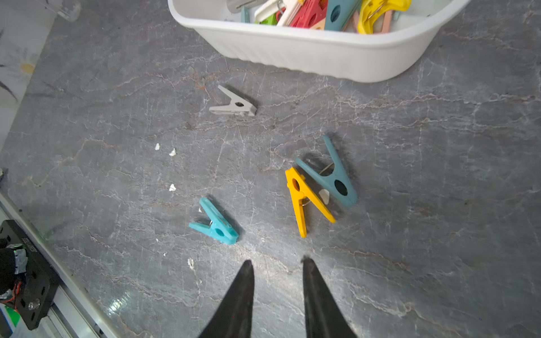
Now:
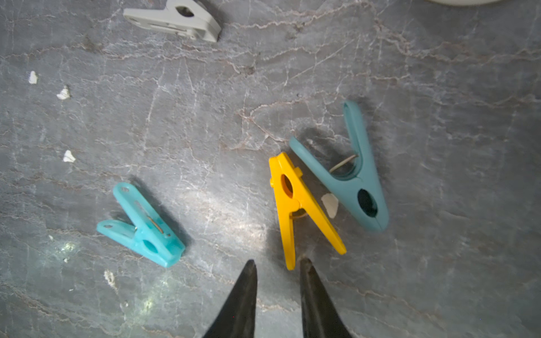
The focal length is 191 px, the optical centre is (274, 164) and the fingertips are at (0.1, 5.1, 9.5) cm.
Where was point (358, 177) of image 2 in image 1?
[333, 173]
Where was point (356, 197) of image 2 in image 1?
[334, 185]
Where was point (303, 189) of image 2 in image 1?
[306, 186]
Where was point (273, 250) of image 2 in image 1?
[293, 230]
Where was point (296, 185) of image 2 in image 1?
[301, 183]
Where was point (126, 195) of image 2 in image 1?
[205, 202]
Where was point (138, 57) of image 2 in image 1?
[214, 128]
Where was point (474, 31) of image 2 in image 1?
[388, 91]
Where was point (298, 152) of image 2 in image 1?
[300, 164]
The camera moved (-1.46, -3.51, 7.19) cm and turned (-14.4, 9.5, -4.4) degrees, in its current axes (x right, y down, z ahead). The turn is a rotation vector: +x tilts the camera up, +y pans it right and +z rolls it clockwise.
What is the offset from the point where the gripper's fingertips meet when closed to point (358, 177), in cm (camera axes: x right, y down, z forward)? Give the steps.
In image 1: (333, 173)
Lens distortion: small
With the camera's turn undone = (333, 173) rotated by (14.4, -9.5, 4.4) degrees = (301, 128)
Shift in x = 301 − 358 = -57 px
Pixels from centre = 301 − 274 = 27 px
Depth = (focal length × move right − pixels from centre × move ahead) ÷ shift = (191 × (-1.46) − 27 × 7.19) ÷ (-57) = (-278.86 − 194.13) ÷ (-57) = -472.99 ÷ (-57) = 8.3 cm
Right of the camera = (x − centre x) × depth ÷ focal length = (358 − 274) × 8.3 ÷ 191 = 3.7 cm
Down from the camera = (y − centre y) × depth ÷ focal length = (177 − 164) × 8.3 ÷ 191 = 0.6 cm
From the fingertips = (right, down, depth) − fingertips = (3.7, 0.6, 8.3) − (0.1, 5.1, 9.5) = (3.6, -4.5, -1.2) cm
Between the fingers? no
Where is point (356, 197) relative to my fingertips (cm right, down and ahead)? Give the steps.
In image 1: (334, 185)
Lens distortion: small
With the camera's turn undone = (334, 185) rotated by (14.4, -9.5, 4.4) degrees = (301, 140)
Shift in y = 140 − 197 = -57 px
Pixels from centre = 140 − 164 = -24 px
Depth = (focal length × move down − pixels from centre × move ahead) ÷ shift = (191 × (-3.51) − (-24) × 7.19) ÷ (-57) = (-670.41 − (-172.56)) ÷ (-57) = -497.85 ÷ (-57) = 8.7 cm
Right of the camera = (x − centre x) × depth ÷ focal length = (356 − 274) × 8.7 ÷ 191 = 3.7 cm
Down from the camera = (y − centre y) × depth ÷ focal length = (197 − 164) × 8.7 ÷ 191 = 1.5 cm
From the fingertips = (right, down, depth) − fingertips = (3.7, 1.5, 8.7) − (0.1, 5.1, 9.5) = (3.6, -3.6, -0.8) cm
Between the fingers? no
